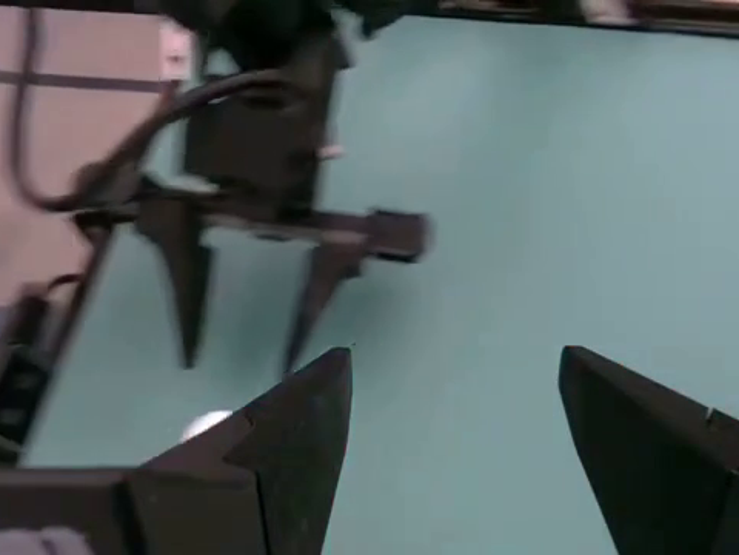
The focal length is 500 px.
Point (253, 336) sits 30.2 centimetres from the camera.
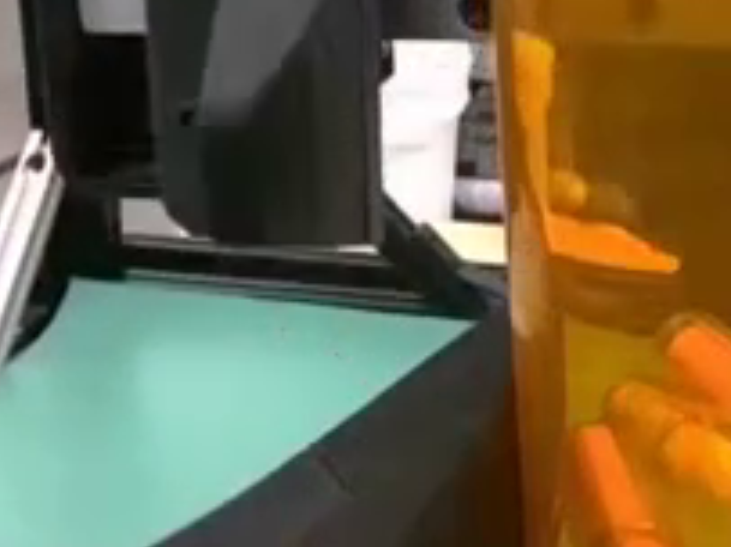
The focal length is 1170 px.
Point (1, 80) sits 412.5 centimetres from the camera.
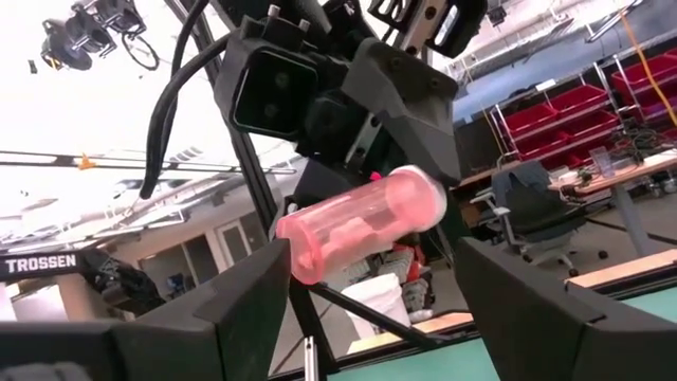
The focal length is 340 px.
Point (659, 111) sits 352.7 centimetres from the camera.
